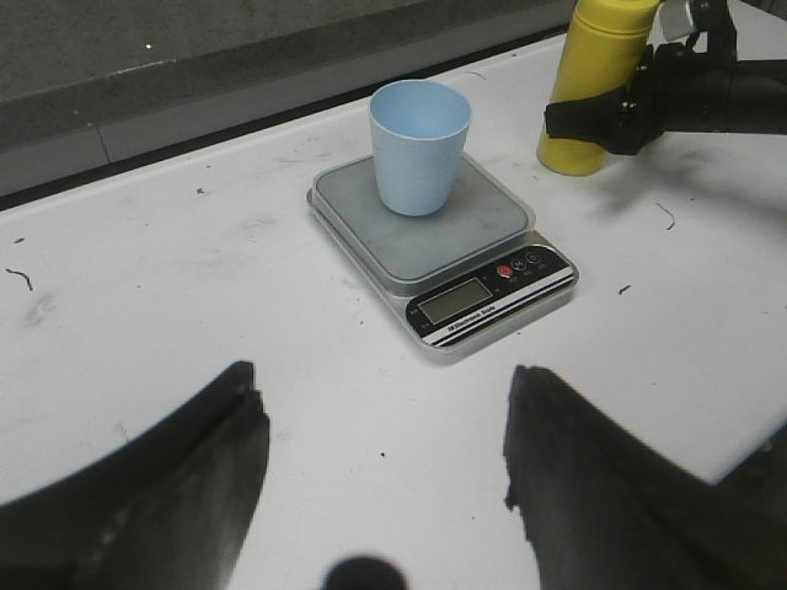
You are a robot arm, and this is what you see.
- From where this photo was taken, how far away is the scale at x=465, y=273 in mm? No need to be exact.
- 458mm
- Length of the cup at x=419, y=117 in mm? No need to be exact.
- 101mm
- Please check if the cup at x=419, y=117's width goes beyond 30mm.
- yes
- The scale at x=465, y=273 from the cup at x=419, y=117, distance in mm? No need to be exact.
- 124mm
